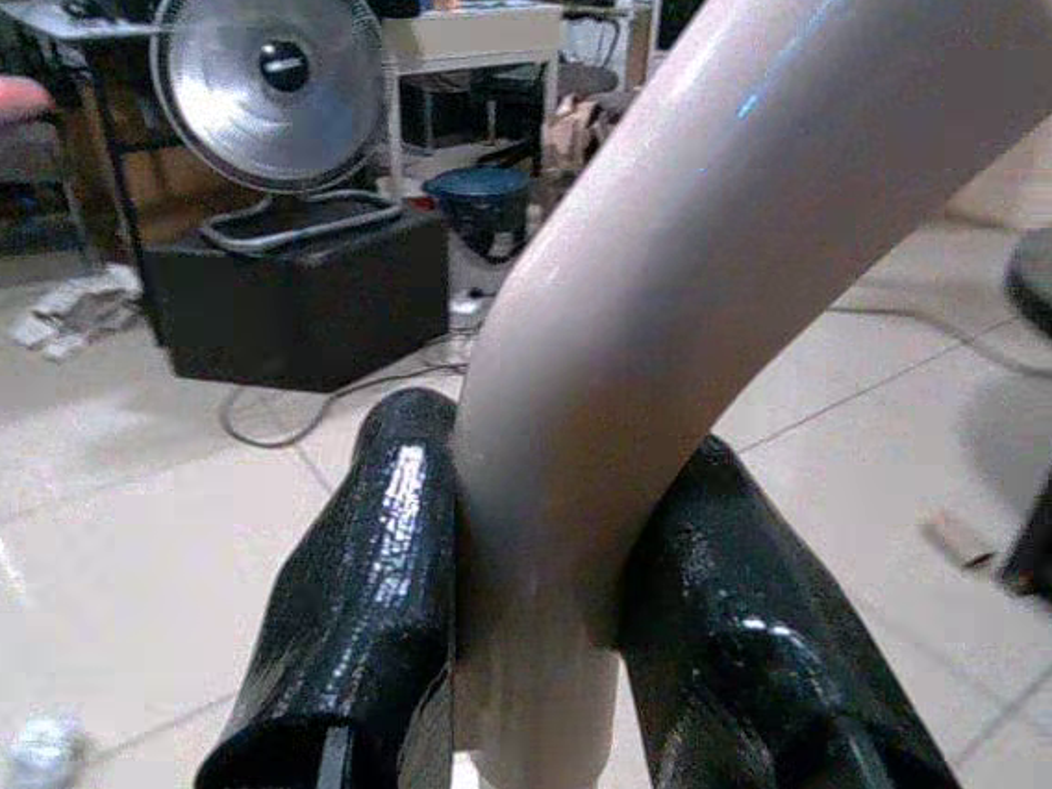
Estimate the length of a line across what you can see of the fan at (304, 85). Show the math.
Actual size ≈ 40.4 cm
Opposite edges: (169, 120), (383, 65)
Apparent size = sqrt((383 - 169)^2 + (120 - 65)^2) = 221 px
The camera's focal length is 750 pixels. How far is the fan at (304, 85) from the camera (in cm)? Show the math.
Distance from the camera = focal length * actual size / apparent size = 750 * 40.4 / 221 = 137.1 cm
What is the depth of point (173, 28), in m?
1.30
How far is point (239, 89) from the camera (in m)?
1.35
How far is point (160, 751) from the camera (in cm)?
85.5
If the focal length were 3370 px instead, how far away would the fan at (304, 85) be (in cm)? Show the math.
Distance from the camera = focal length * actual size / apparent size = 3370 * 40.4 / 221 = 616.1 cm
